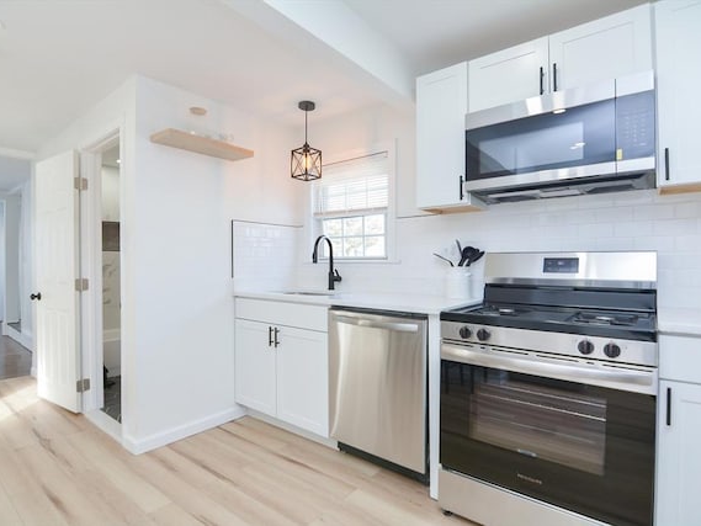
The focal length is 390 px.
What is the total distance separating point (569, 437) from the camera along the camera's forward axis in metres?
1.61

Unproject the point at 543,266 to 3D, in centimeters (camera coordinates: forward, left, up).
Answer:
(222, -109, -2)

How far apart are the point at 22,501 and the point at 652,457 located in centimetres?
290

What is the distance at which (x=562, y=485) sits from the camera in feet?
5.30

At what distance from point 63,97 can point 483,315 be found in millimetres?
3257

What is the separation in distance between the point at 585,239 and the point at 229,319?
2.47m

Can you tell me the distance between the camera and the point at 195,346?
279 centimetres

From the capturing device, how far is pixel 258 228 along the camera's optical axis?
3.26 metres

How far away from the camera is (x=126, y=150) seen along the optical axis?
8.36 ft

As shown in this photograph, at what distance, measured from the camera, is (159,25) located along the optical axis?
6.55 feet

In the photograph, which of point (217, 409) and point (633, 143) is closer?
point (633, 143)

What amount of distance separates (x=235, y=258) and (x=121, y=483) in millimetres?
1610

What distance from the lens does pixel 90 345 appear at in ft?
10.4

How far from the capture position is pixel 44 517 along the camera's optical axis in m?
1.86

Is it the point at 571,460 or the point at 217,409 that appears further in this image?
the point at 217,409

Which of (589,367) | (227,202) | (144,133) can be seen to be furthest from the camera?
(227,202)

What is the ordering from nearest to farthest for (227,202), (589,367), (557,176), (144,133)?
(589,367) < (557,176) < (144,133) < (227,202)

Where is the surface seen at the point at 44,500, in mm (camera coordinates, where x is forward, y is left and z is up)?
(1997, 1585, -1233)

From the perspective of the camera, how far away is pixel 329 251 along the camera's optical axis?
3.36 m

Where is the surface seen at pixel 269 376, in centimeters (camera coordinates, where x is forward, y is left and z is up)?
(280, 59, -82)

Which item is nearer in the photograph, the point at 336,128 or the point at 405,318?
the point at 405,318

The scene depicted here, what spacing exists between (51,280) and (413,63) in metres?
3.46

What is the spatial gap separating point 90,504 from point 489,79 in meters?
3.07
